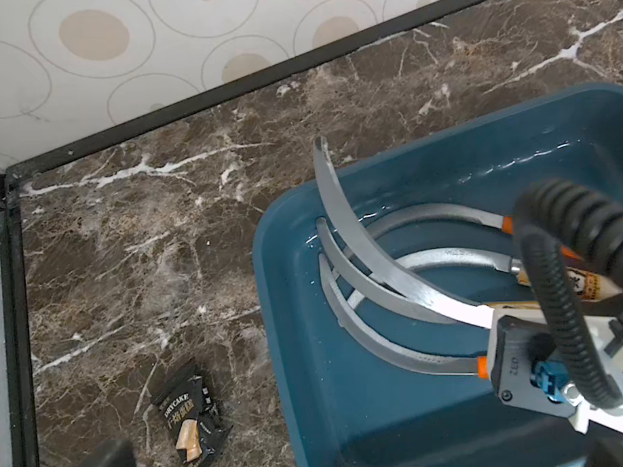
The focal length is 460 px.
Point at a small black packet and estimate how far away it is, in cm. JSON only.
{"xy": [188, 407], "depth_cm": 38.5}
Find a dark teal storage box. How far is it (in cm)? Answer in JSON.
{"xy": [414, 450], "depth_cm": 36.9}
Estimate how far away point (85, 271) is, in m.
0.46
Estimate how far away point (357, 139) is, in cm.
47.4
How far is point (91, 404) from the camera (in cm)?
41.6
